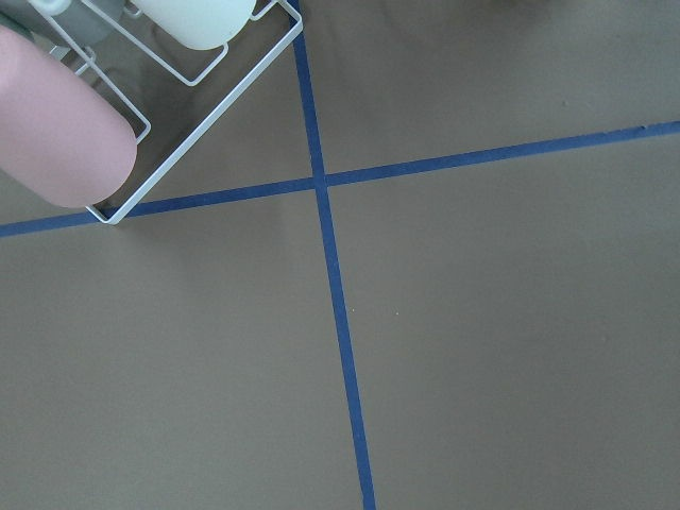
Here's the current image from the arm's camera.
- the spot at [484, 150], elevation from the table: 0.0 centimeters.
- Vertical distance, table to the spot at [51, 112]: 13.1 centimeters.
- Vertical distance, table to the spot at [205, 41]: 8.9 centimeters.
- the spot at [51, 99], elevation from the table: 13.3 centimeters.
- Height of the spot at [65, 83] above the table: 12.5 centimeters.
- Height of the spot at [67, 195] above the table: 8.4 centimeters.
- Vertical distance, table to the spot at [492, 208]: 0.0 centimeters.
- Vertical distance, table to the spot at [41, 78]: 14.2 centimeters.
